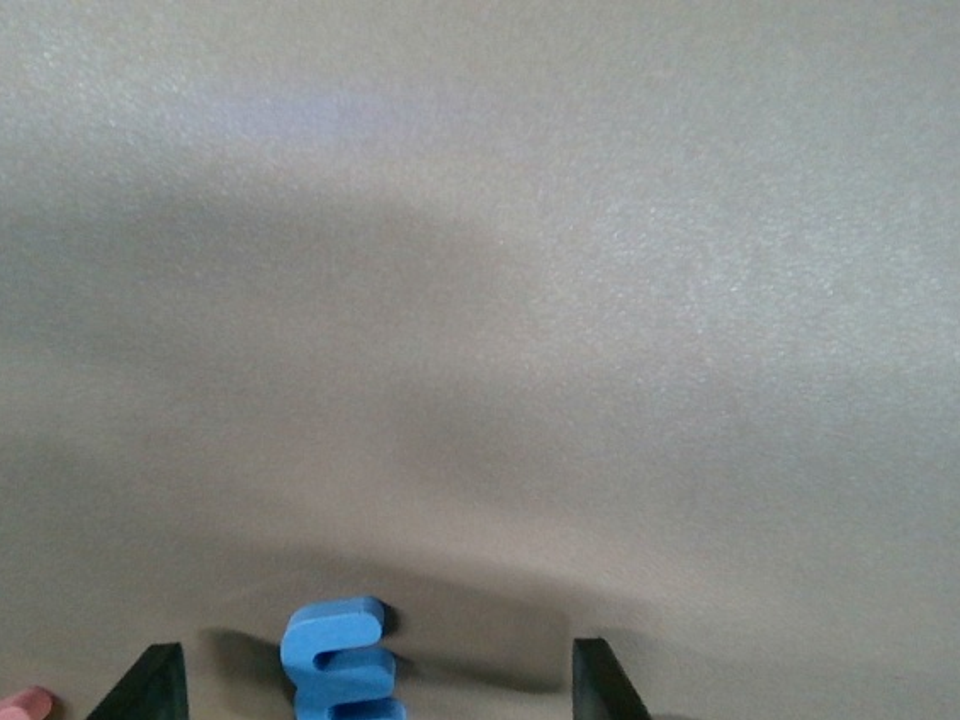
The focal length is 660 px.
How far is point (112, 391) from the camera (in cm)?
14.3
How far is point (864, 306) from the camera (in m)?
0.13
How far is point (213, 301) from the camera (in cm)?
13.8
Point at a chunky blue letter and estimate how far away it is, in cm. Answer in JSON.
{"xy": [340, 678], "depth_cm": 14.7}
